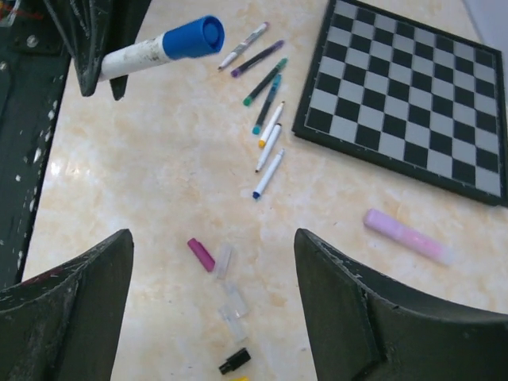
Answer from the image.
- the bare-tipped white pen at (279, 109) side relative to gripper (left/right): Right
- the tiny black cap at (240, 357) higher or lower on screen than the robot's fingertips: Lower
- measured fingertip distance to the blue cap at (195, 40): 9.2 centimeters
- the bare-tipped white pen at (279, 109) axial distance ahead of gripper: 32.8 centimeters
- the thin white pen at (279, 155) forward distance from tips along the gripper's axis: 25.4 centimeters
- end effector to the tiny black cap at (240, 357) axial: 1.7 centimeters
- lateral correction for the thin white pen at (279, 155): Right
